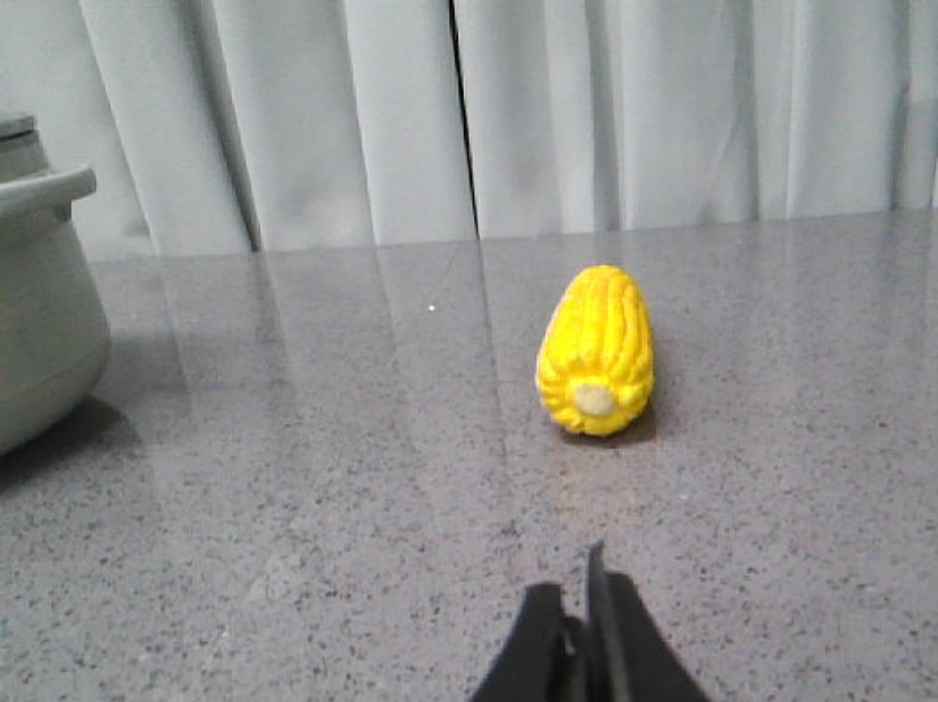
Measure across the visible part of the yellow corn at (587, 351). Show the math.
True span ≈ 4.8 cm
Edges: (541, 351), (651, 351)
Span in the image = 651 - 541 = 110 px
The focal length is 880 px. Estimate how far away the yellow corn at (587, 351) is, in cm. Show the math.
Depth = focal length * true span / span in the image = 880 * 4.8 / 110 = 38.4 cm
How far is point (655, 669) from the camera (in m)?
0.088
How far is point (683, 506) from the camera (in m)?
0.322
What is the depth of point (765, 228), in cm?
71.9
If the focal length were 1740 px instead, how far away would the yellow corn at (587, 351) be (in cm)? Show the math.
Depth = focal length * true span / span in the image = 1740 * 4.8 / 110 = 75.9 cm
